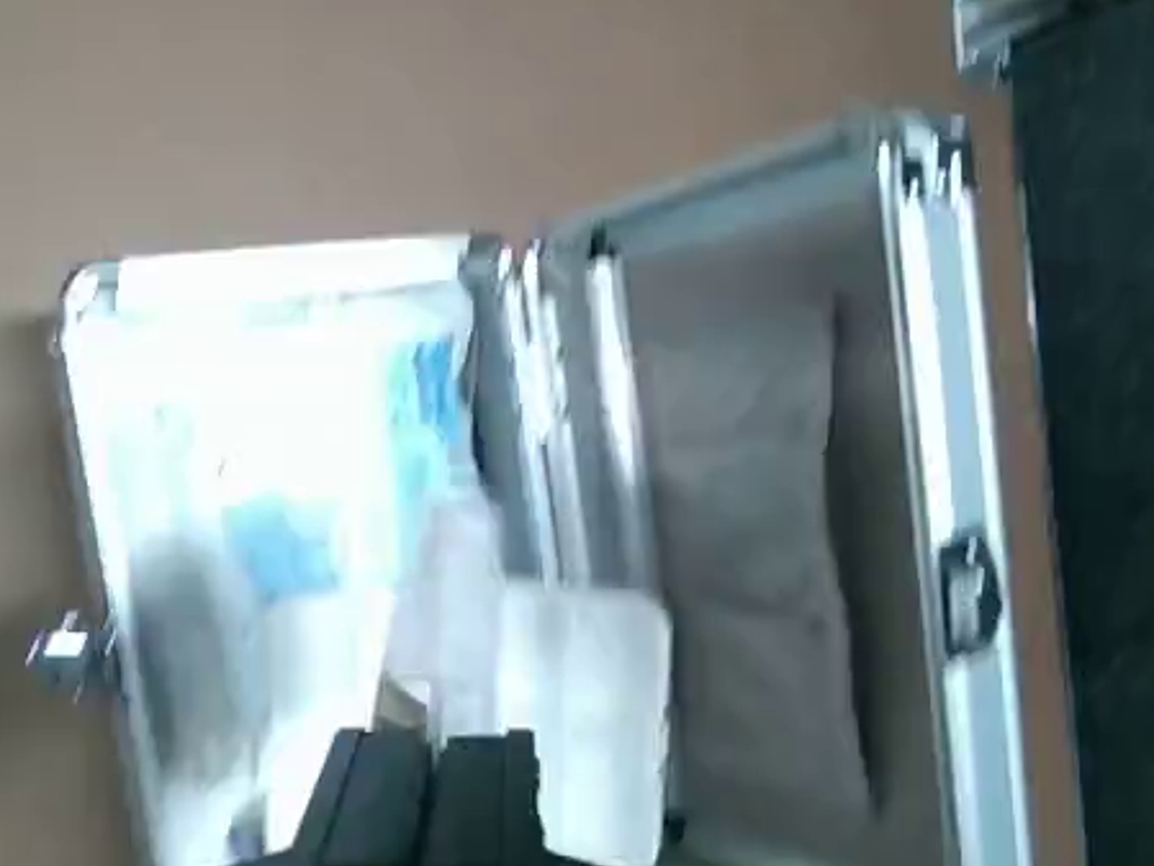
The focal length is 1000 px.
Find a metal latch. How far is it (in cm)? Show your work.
Pixel: (970, 592)
Opposite edges: (964, 534), (977, 649)
Apparent size = √((977 − 964)² + (649 − 534)²) = 116 px
Real size ≈ 3.1 cm
Distance from the camera = focal length × real size ÷ apparent size = 1000 × 3.1 ÷ 116 = 26.7 cm
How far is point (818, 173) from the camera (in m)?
0.297
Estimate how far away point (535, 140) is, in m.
0.515
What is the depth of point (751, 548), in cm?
34.5
